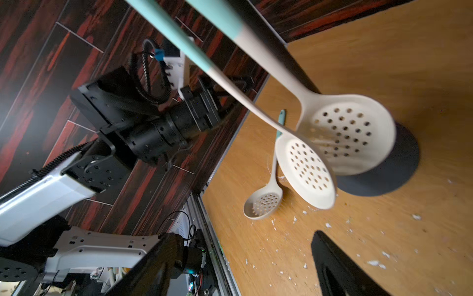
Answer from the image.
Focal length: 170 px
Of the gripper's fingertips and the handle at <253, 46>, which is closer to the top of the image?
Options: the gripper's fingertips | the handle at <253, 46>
the handle at <253, 46>
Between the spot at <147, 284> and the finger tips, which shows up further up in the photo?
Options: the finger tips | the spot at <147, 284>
the finger tips
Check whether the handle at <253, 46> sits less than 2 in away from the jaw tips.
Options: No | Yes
No
